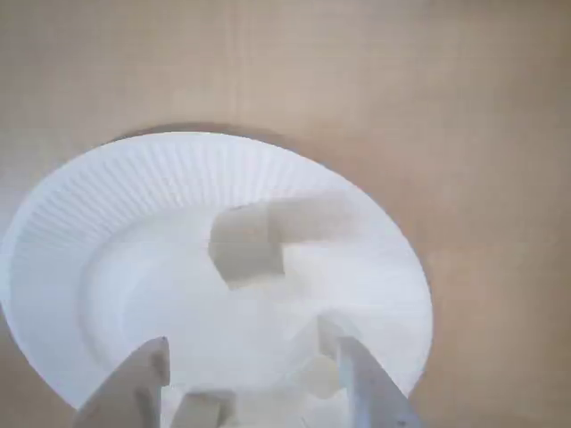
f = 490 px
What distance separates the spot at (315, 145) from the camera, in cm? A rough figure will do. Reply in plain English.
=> About 15 cm from the camera.
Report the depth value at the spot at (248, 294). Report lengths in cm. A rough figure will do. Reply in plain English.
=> The camera is 18 cm from the spot at (248, 294).
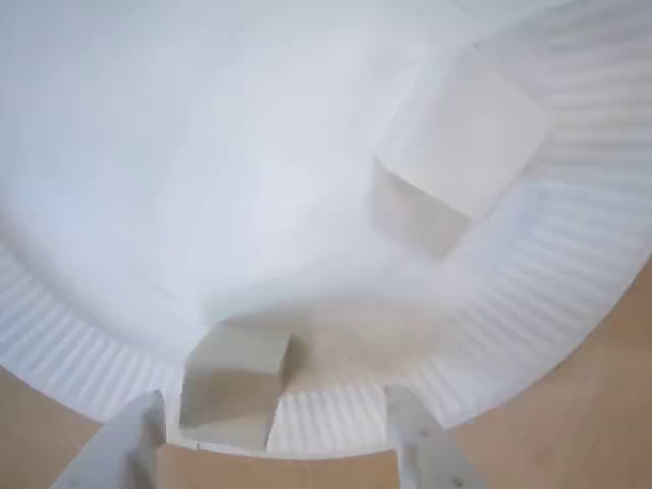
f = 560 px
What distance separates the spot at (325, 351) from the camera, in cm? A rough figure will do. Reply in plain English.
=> About 15 cm from the camera.
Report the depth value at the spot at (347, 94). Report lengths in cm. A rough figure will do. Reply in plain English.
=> The camera is 12 cm from the spot at (347, 94).
